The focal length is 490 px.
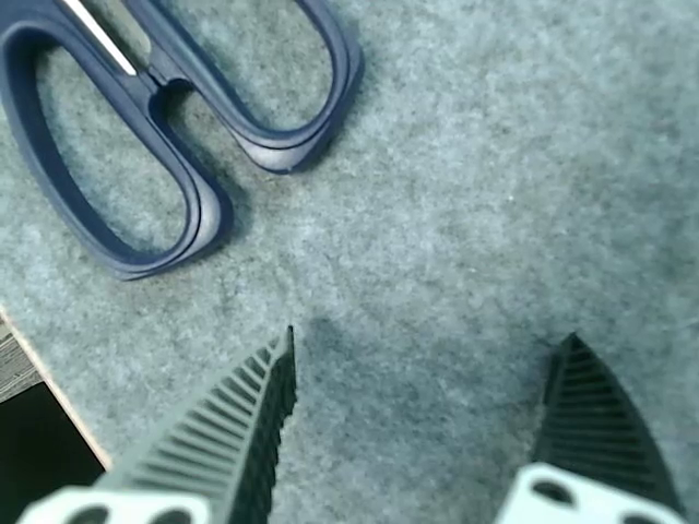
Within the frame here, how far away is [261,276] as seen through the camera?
0.120 metres

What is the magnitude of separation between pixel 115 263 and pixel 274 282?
3.7 centimetres

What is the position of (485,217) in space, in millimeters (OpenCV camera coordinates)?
(31, -10, 112)

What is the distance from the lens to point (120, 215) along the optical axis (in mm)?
122

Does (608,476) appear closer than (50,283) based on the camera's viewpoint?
Yes

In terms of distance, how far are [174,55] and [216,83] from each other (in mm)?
11

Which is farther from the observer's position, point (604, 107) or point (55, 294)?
point (55, 294)

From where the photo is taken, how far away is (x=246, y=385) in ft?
0.310

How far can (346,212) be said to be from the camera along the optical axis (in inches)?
4.53

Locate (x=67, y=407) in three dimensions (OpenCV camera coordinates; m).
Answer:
(-0.075, 0.039, 0.133)

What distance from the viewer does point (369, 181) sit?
0.113 metres

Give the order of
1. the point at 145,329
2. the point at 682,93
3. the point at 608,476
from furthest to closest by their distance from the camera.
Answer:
the point at 145,329 > the point at 682,93 > the point at 608,476

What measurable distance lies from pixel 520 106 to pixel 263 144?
5.6 centimetres

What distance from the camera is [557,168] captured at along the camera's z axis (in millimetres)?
108

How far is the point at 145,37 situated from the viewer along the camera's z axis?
11.0 centimetres

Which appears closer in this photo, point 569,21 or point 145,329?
point 569,21

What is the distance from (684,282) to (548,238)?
0.100 ft

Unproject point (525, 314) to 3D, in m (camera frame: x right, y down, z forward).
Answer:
(0.041, 0.012, 0.114)

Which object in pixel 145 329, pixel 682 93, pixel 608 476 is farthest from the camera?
pixel 145 329

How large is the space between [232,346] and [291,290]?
0.070 ft

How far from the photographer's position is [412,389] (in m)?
0.120

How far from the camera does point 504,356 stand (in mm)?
116

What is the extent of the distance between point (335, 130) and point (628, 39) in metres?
0.064
